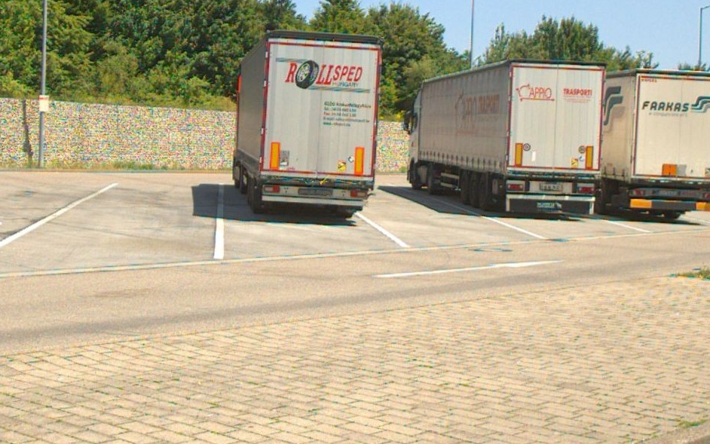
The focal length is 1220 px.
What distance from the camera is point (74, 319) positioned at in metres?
10.9

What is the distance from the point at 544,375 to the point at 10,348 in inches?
157

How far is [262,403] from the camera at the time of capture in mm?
6982

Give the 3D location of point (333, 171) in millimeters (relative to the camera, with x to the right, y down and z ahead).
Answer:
(-480, -1055, 26748)

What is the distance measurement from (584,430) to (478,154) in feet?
96.5

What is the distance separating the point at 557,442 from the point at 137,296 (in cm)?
747

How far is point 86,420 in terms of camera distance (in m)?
6.36

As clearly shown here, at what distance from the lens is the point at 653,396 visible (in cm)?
790

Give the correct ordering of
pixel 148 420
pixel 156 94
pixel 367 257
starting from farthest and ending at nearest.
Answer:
pixel 156 94
pixel 367 257
pixel 148 420

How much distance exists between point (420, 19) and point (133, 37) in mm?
23254

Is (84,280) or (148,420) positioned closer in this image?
(148,420)

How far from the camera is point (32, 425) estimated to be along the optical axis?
629cm

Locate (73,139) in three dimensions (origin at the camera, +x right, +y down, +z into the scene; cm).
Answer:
(-1150, -320, 4895)

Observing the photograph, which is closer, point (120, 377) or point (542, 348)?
point (120, 377)

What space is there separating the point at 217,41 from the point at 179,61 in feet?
10.8

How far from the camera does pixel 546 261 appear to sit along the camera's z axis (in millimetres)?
19507

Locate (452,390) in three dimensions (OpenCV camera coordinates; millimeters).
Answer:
(609, 1007, 7810)

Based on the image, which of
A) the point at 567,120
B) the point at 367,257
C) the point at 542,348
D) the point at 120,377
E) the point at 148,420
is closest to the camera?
the point at 148,420

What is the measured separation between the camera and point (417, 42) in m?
71.5

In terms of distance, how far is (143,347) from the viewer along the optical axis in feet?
28.6

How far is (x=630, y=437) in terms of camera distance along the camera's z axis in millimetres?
6718

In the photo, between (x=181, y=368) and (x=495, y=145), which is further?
(x=495, y=145)

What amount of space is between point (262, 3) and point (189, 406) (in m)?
58.0
